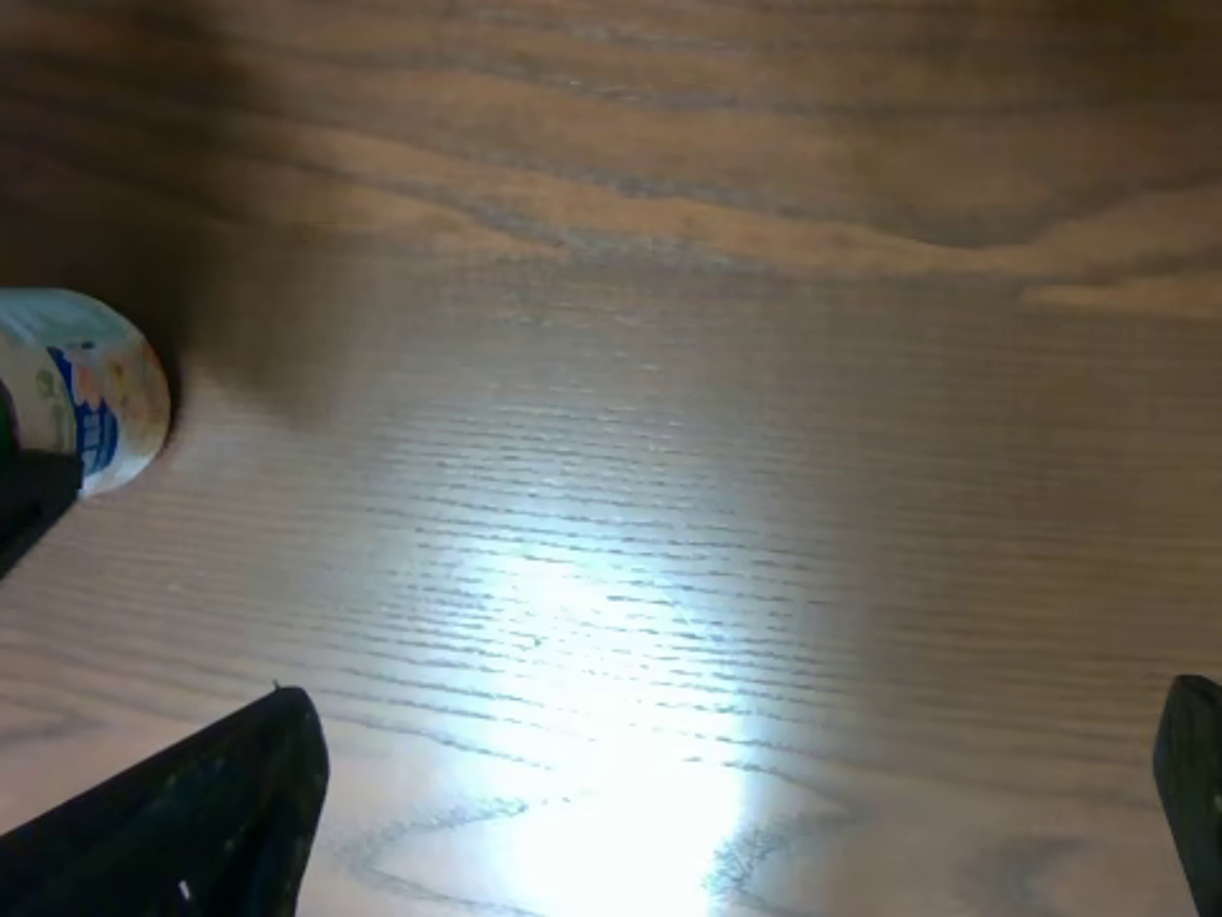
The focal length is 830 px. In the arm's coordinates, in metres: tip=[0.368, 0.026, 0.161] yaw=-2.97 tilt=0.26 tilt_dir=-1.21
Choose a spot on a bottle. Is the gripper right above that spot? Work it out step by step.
Bottle: pixel (39, 368)
Going straight down, the gripper lands at: (755, 473)
Offset right in the image ≈ -0.188 m
Offset up in the image ≈ 0.035 m
Image right, in the arm's axes = (cos(yaw), sin(yaw)) = (cos(-2.97), sin(-2.97)) = (-0.985, -0.171)
Image up, in the arm's axes = (-sin(yaw), cos(yaw)) = (0.171, -0.985)
Move = offset right × image right + offset up × image up = -0.188 × (-0.985, -0.171) + 0.035 × (0.171, -0.985) = (0.191, -0.002) m
New position = tip + move = (0.368, 0.026) + (0.191, -0.002) = (0.559, 0.024) m
Distance to move = √(0.191² + (-0.002)²) = 0.191 m
Lined up (within 0.02 m)? 0.191 ≥ 0.02, so no
